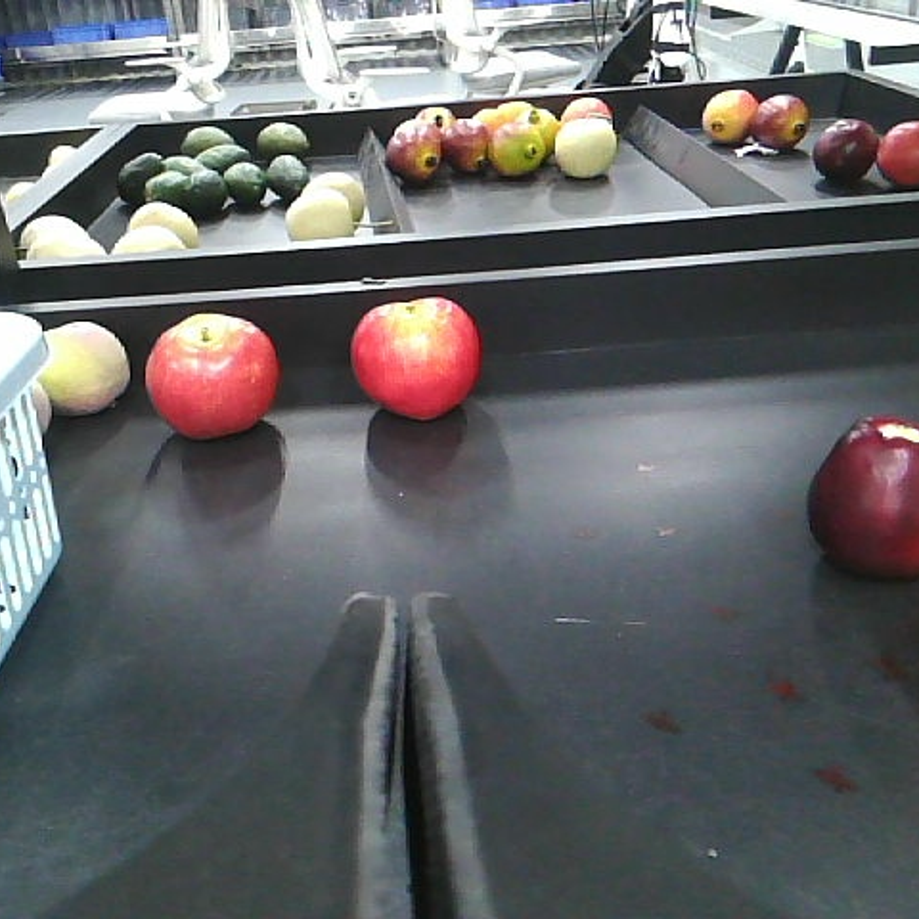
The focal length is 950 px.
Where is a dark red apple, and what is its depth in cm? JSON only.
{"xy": [889, 496], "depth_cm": 49.2}
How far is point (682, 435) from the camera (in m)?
0.690
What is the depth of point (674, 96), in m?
1.516
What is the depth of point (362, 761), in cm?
8.0
